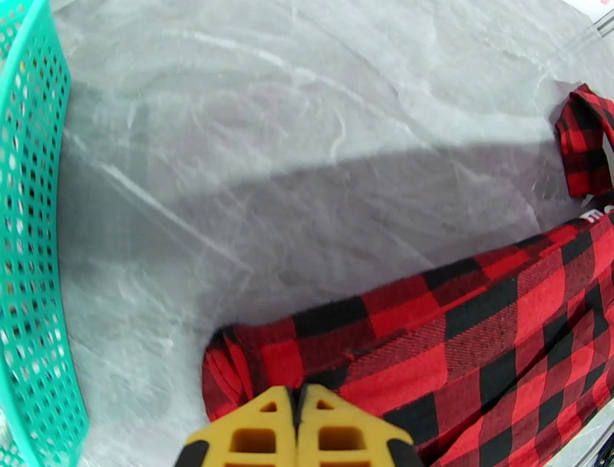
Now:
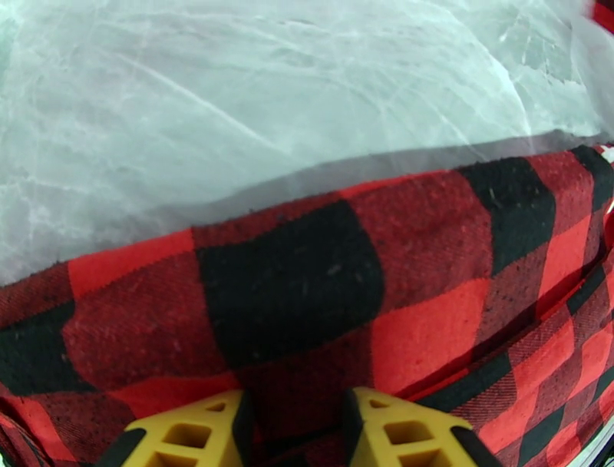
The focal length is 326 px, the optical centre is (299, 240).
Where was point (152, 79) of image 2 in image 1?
[391, 239]
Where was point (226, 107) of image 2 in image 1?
[425, 256]
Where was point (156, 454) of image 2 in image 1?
on the gripper
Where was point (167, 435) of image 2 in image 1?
on the gripper
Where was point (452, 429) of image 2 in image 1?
on the gripper
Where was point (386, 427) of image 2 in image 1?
on the gripper
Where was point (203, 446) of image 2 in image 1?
on the gripper
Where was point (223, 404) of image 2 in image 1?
on the gripper
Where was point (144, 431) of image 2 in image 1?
on the gripper
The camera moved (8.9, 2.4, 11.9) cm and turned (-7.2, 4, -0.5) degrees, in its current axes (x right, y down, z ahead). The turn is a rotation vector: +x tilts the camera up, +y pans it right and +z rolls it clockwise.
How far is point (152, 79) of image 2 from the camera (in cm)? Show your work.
Match in image 1: (391, 239)
Lens distortion: too large to triangulate
Depth ≈ 8.2 cm
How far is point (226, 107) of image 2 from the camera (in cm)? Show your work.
Match in image 1: (425, 256)
Lens distortion: too large to triangulate
Depth ≈ 8.7 cm
